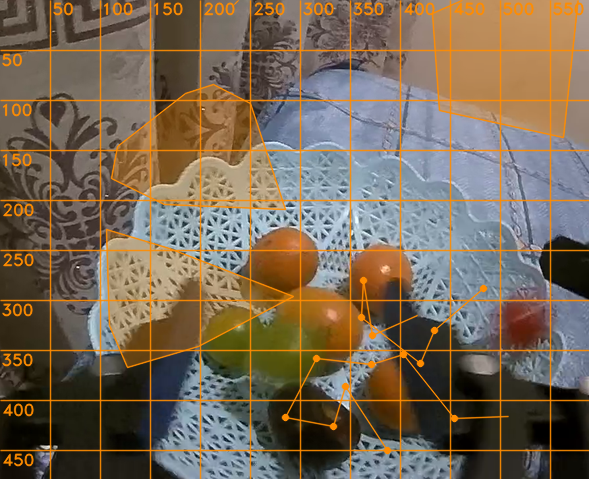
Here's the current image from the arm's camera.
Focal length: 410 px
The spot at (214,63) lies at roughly 24.5cm from the camera.
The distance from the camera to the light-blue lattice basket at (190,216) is 21.9cm.
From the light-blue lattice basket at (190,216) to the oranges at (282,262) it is 5.7cm.
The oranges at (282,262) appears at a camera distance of 21.2cm.
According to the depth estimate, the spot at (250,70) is 40.1cm from the camera.
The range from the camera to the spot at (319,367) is 17.2cm.
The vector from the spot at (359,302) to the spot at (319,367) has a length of 5.7cm.
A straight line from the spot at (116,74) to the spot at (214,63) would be 10.9cm long.
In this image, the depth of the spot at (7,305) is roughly 21.6cm.
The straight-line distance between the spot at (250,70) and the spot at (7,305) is 32.4cm.
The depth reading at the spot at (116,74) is 15.0cm.
